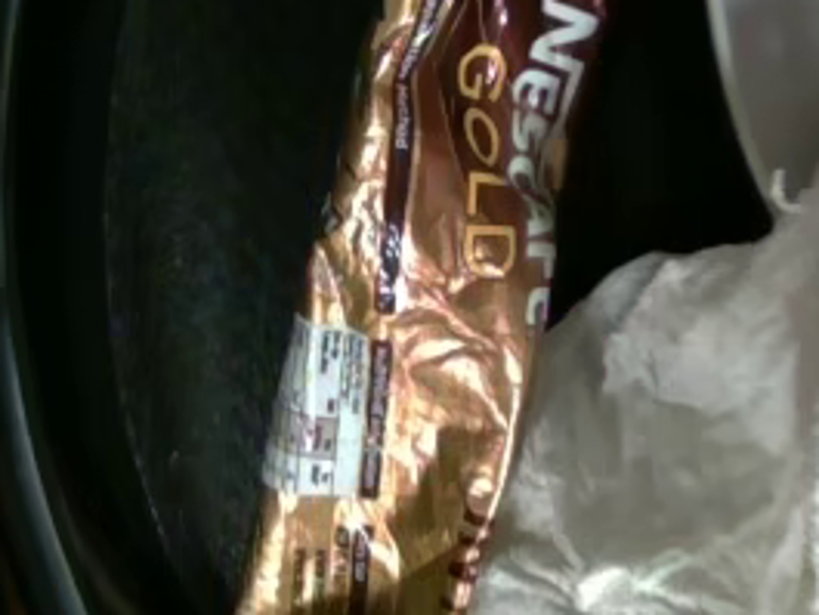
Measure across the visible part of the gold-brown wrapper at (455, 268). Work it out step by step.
True size ≈ 3.2 cm
Endpoints: (322, 237), (547, 291)
Size in pixels = √((547 - 322)² + (291 - 237)²) = 231 px
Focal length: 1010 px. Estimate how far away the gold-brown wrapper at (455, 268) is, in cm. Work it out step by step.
Depth = focal length · true size / size in pixels = 1010 · 3.2 / 231 = 14.0 cm
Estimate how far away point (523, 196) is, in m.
0.139
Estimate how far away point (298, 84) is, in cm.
15.2
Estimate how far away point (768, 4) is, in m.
0.150
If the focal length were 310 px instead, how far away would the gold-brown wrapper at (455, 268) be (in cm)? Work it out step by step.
Depth = focal length · true size / size in pixels = 310 · 3.2 / 231 = 4.3 cm
